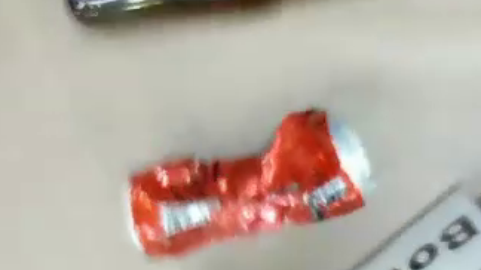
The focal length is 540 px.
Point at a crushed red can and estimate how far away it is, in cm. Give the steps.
Location: (190, 203)
Edge pixels: (131, 208), (365, 152)
Apparent size = sqrt((365 - 131)^2 + (208 - 152)^2) = 241 px
Physical size ≈ 12.2 cm
Depth = focal length * physical size / apparent size = 540 * 12.2 / 241 = 27.3 cm
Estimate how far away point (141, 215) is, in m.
0.28
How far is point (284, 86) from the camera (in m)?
0.30
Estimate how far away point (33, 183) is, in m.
0.35
